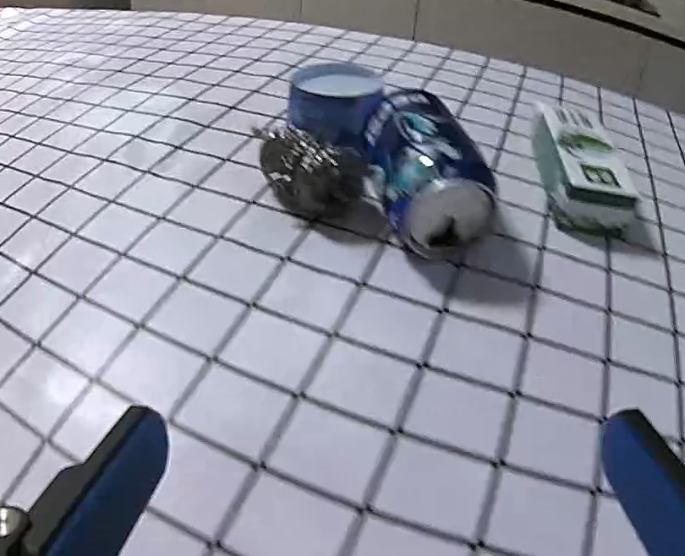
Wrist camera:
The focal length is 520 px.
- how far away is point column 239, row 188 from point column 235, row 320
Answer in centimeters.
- 11.7 centimeters
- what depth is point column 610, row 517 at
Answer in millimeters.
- 177 millimeters
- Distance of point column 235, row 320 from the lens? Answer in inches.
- 9.9 inches
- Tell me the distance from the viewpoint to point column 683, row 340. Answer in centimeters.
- 24.9 centimeters
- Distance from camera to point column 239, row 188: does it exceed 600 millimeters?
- No
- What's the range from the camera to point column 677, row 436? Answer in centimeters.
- 20.4 centimeters
